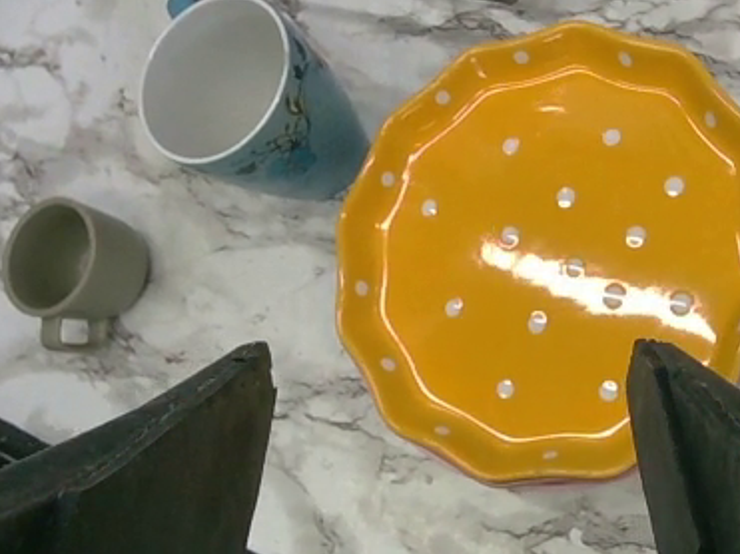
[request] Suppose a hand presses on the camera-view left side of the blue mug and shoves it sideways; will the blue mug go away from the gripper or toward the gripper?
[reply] Toward the gripper
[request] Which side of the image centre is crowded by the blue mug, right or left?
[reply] Left
